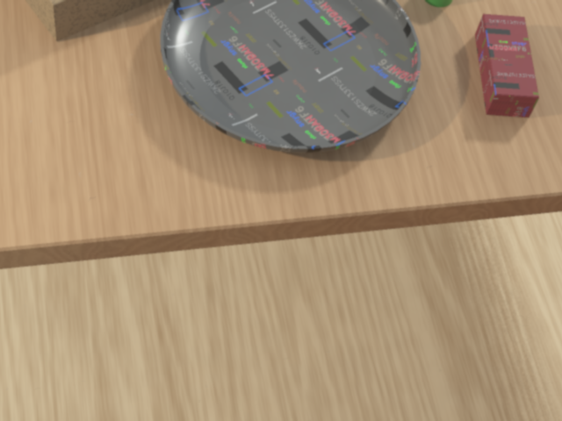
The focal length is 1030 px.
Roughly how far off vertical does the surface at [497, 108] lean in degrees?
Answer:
0
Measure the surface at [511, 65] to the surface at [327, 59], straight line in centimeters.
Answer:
15.4
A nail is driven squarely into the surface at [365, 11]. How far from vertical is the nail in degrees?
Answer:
21
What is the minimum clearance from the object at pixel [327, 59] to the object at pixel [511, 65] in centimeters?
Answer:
5.8
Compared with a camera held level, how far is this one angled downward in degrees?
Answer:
56
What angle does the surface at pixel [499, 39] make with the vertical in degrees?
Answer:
90
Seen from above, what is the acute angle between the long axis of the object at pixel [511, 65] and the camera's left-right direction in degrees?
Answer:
90
